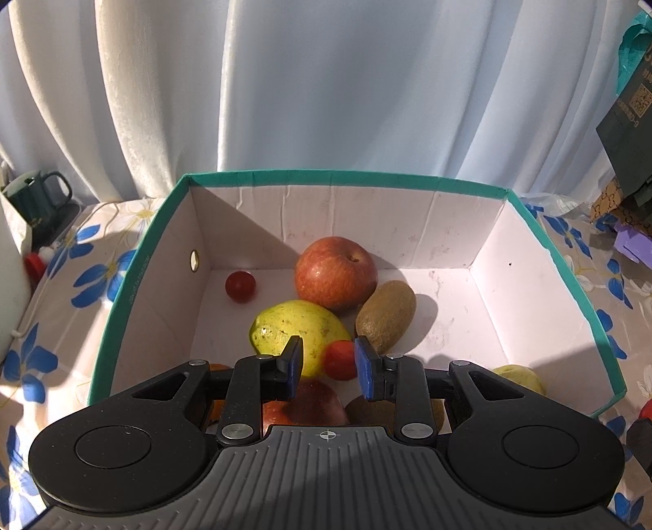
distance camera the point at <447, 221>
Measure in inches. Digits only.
10.4
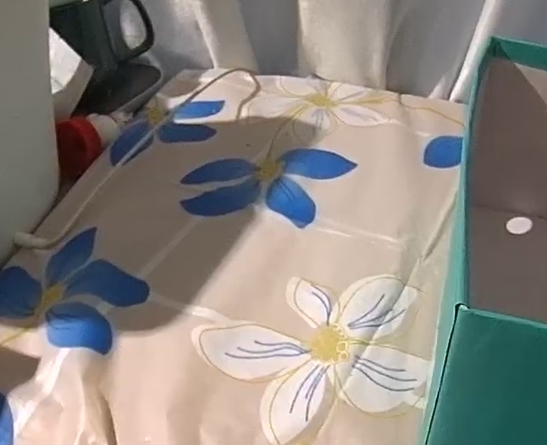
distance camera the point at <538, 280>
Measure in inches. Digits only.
12.4
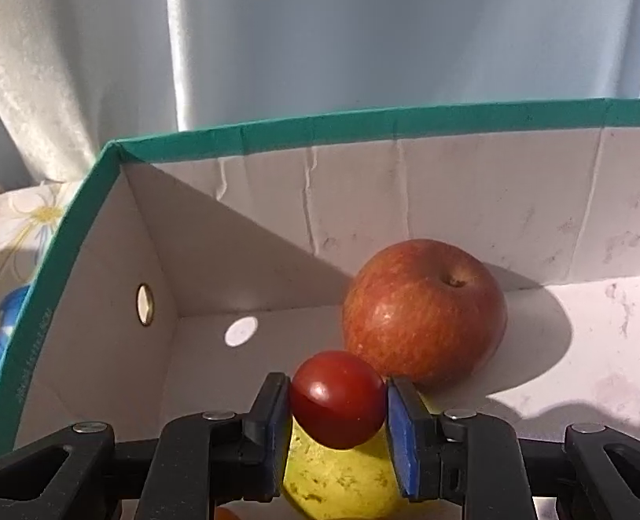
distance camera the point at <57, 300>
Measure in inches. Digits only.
7.0
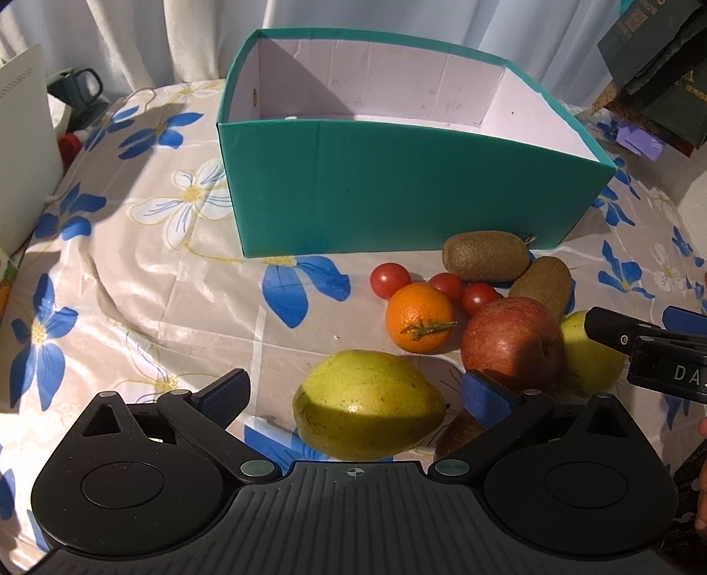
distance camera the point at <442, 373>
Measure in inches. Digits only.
7.9
